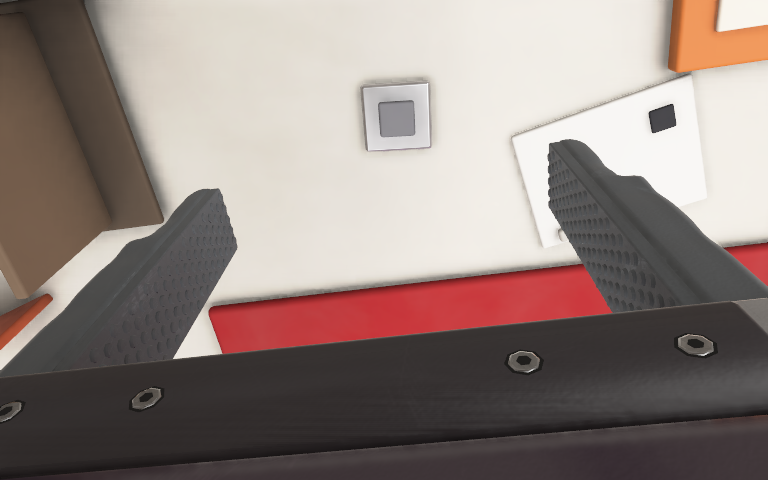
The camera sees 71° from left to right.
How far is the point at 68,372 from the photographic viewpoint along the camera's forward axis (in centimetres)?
8.1

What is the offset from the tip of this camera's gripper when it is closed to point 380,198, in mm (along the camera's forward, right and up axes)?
(112, -2, 9)

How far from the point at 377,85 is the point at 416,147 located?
0.122ft

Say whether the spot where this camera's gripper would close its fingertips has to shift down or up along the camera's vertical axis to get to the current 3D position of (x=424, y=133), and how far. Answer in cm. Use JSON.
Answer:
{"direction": "up", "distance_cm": 4.0}

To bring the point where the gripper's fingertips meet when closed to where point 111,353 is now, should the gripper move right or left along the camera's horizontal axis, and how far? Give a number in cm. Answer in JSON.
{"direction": "left", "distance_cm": 5.8}

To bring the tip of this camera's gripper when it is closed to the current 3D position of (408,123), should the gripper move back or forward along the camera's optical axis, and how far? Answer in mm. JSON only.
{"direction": "forward", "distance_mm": 85}

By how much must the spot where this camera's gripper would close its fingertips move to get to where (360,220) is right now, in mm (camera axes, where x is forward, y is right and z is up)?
(119, -13, -3)

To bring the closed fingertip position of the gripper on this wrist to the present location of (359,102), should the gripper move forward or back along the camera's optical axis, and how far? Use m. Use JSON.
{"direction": "forward", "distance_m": 0.088}

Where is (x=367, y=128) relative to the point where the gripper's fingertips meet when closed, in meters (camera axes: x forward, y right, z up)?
(0.090, -0.009, 0.043)

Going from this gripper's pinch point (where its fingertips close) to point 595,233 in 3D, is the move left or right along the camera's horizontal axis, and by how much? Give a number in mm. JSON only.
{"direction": "right", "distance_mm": 53}

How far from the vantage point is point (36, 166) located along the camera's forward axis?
0.804 ft

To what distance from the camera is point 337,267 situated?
1.044ft

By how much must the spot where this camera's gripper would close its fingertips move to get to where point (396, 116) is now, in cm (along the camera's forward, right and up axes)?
(8.4, 0.6, 4.7)

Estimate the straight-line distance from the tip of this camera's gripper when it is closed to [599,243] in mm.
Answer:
77

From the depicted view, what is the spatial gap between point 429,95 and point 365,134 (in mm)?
38

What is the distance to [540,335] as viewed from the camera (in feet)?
0.236

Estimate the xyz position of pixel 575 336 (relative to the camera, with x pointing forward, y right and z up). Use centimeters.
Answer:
(7.1, 2.5, -1.3)

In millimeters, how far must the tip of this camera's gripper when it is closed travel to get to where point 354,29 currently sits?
114

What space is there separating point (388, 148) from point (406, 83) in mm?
34

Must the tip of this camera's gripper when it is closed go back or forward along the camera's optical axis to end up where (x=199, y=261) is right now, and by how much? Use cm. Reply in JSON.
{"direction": "back", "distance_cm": 2.3}
